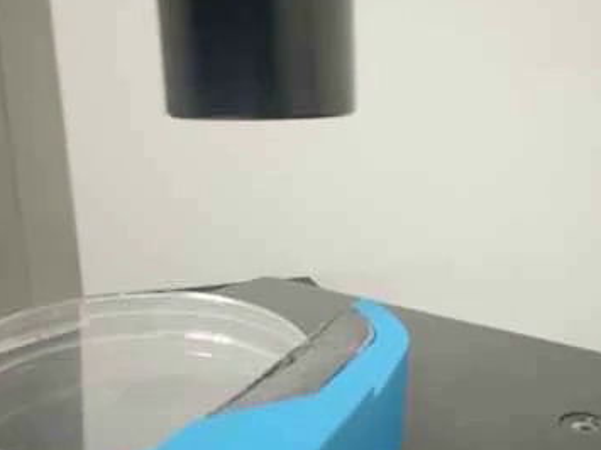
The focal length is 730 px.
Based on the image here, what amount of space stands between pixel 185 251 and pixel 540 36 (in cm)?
33.0

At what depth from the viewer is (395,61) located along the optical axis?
43.4cm

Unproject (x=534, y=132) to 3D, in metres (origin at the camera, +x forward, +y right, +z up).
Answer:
(0.389, 0.126, 0.050)

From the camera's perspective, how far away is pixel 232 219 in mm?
560

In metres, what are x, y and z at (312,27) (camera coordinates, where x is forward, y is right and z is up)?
(0.160, 0.003, 0.042)

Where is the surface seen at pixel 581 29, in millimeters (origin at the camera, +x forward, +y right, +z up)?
(361, 140, 98)

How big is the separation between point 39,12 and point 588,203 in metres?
0.269

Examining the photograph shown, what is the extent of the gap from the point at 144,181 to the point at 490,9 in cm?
32.6

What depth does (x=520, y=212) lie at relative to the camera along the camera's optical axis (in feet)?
1.320

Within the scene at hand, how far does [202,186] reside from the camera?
57.5 cm

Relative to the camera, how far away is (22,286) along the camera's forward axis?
0.291 meters

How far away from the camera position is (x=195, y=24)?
0.527 ft

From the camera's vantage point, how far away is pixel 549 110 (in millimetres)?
380

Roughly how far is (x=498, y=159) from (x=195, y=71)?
277 mm

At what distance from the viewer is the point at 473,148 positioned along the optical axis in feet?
1.359

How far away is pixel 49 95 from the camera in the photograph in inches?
11.28
